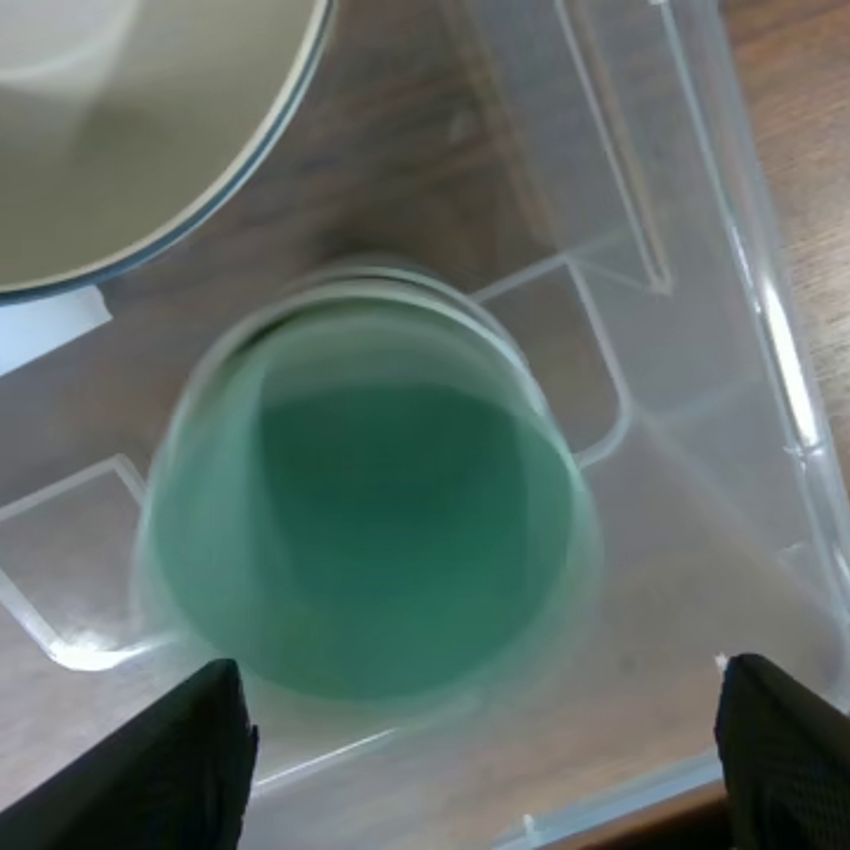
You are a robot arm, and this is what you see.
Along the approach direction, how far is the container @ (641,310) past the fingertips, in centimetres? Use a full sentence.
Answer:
Along where the gripper points, the separation between its tips and the container @ (641,310) is 18.9 centimetres.
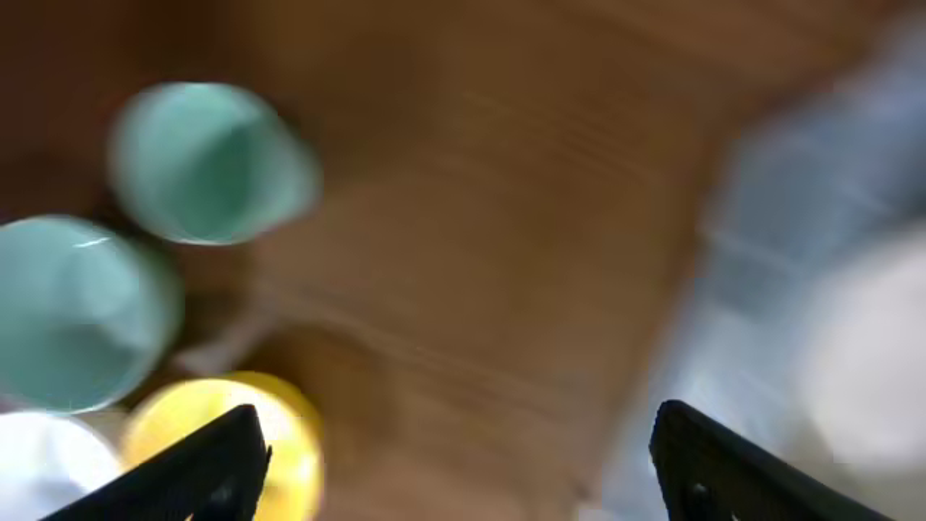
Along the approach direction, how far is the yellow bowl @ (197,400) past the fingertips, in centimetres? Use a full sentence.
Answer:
Along where the gripper points, the separation between its tips and the yellow bowl @ (197,400) is 17.6 centimetres.
